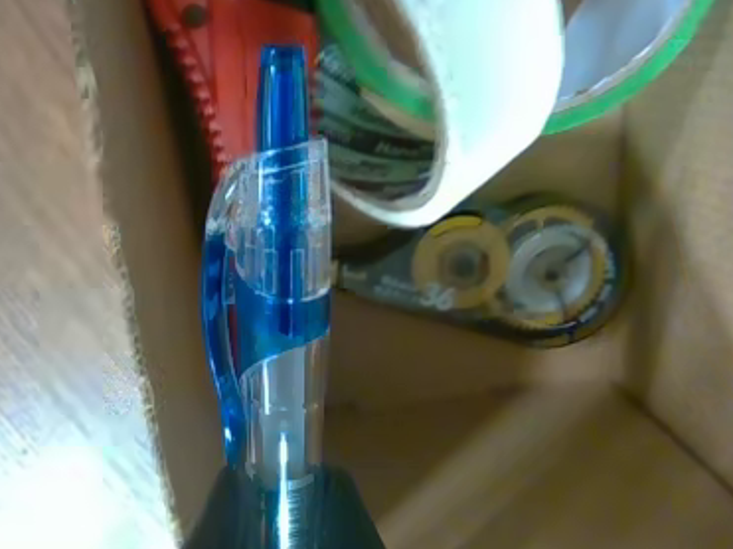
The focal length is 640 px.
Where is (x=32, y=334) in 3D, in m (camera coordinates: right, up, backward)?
(-0.108, -0.019, -0.195)

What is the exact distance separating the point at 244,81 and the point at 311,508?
0.325ft

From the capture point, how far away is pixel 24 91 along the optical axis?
172 millimetres

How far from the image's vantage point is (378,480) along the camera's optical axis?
0.604 feet

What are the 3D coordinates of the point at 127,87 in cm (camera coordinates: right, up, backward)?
(-4.2, 3.3, -10.7)

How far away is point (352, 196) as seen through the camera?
0.161 meters

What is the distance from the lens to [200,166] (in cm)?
16.0

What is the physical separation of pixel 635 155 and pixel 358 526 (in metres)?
0.164

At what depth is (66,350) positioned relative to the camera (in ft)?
0.651

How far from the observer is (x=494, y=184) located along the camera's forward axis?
20.4 cm

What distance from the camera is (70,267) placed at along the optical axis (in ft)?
0.624

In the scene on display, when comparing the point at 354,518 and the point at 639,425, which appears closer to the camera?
the point at 354,518

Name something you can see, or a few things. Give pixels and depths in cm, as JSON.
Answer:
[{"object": "tape roll", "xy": [490, 46], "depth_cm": 10.6}, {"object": "blue pen", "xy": [277, 265], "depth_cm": 7.7}]

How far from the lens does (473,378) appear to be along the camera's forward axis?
22.3 centimetres

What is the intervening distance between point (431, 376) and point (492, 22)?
0.451 ft

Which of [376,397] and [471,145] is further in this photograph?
[376,397]

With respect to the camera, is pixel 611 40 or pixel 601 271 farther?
pixel 601 271

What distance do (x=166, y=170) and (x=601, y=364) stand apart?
16.5cm
